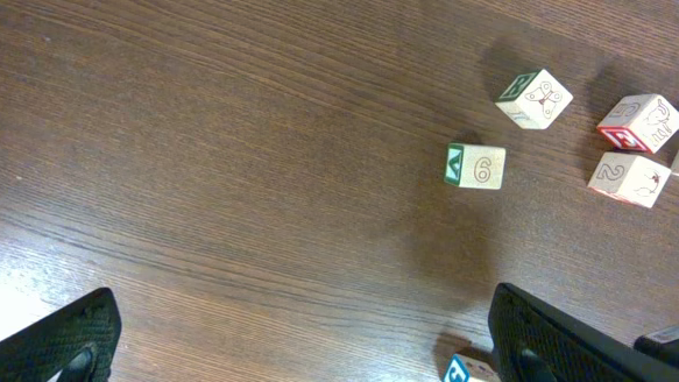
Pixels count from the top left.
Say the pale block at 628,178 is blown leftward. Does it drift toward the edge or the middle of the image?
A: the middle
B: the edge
A
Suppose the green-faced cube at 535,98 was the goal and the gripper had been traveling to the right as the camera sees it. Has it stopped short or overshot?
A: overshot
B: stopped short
B
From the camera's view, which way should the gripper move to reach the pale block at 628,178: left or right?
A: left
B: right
B
